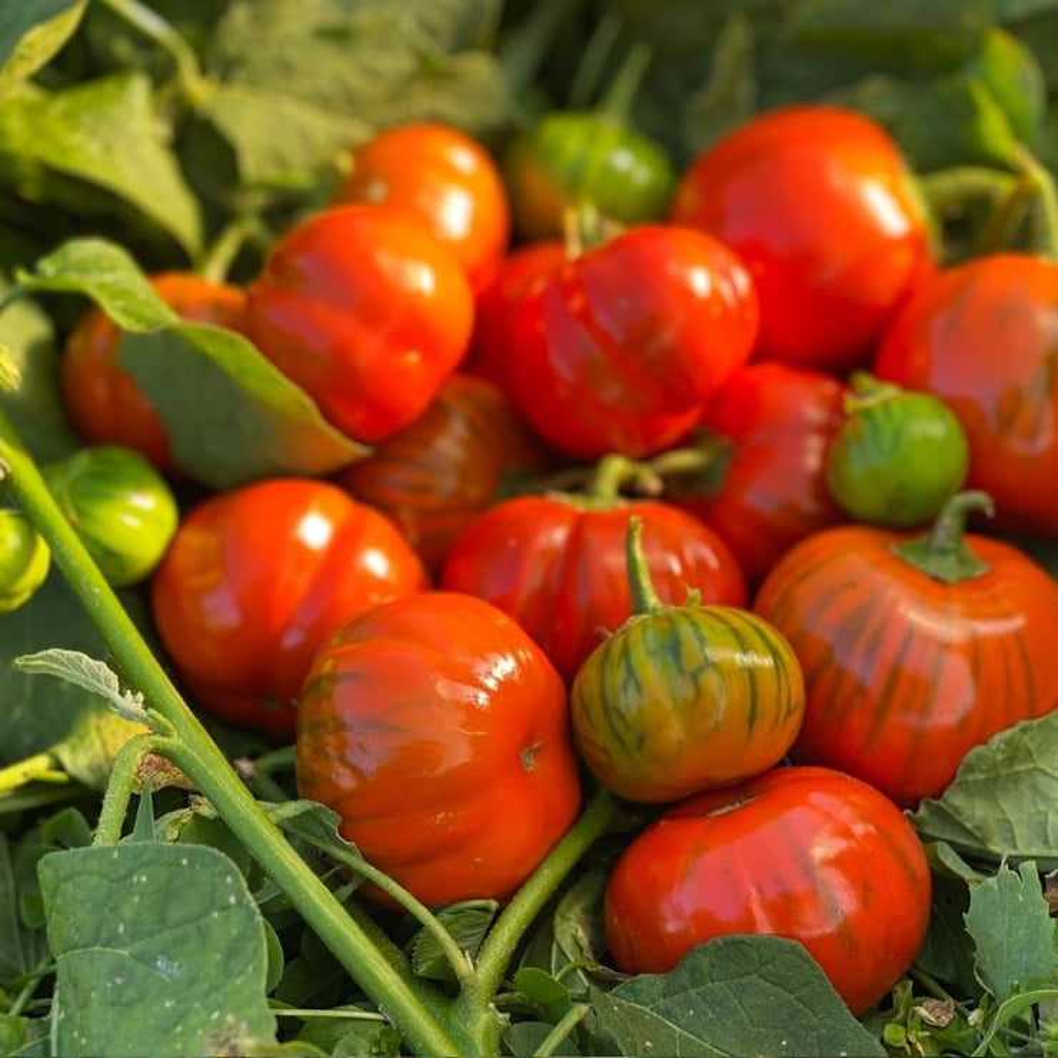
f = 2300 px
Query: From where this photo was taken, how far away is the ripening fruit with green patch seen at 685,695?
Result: about 17.3 inches
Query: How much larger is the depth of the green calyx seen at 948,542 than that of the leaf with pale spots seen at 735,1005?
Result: about 3.0 inches
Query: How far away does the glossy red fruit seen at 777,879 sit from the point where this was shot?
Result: about 17.3 inches
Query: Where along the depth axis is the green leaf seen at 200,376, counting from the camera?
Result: about 20.3 inches
